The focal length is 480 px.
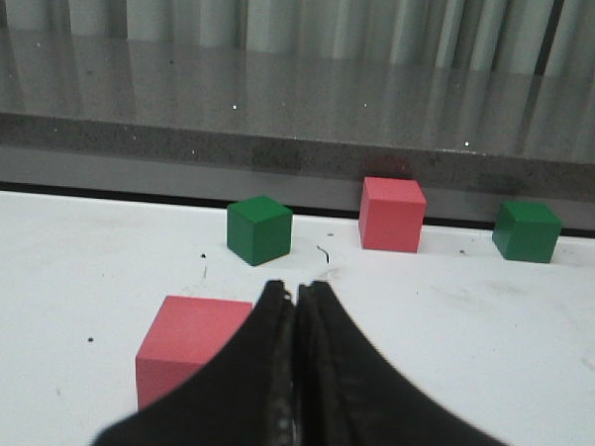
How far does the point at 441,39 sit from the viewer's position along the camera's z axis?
1.077m

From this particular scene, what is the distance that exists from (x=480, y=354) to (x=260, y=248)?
0.216 metres

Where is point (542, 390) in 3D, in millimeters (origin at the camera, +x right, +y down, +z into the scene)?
(180, 123, 363)

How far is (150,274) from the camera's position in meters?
0.456

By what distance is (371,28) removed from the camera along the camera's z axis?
1096 mm

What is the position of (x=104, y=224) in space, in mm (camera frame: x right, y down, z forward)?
(-210, 2, 533)

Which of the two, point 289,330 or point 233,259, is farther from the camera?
point 233,259

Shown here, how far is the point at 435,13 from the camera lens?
1.070 metres

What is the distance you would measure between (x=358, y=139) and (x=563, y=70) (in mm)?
799

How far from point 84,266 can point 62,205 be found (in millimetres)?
142

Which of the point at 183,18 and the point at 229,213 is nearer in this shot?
the point at 229,213

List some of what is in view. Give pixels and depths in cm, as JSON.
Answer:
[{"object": "pink cube", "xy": [188, 341], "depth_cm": 29.4}]

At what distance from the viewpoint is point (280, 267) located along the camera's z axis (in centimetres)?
48.3

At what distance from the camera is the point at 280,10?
1.062m

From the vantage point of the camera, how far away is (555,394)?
360mm

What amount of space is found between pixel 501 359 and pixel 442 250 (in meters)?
0.167

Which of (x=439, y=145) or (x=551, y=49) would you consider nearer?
(x=439, y=145)

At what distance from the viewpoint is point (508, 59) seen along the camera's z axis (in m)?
1.094
